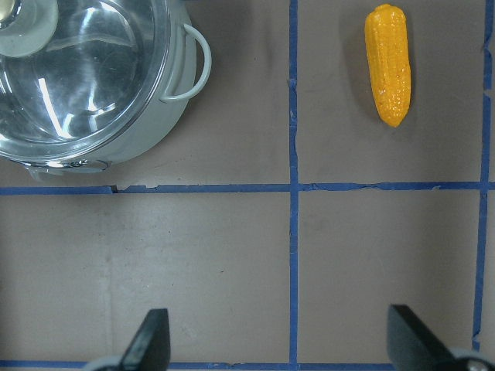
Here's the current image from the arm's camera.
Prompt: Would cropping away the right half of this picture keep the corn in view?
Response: no

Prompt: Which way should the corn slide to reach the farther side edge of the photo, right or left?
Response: left

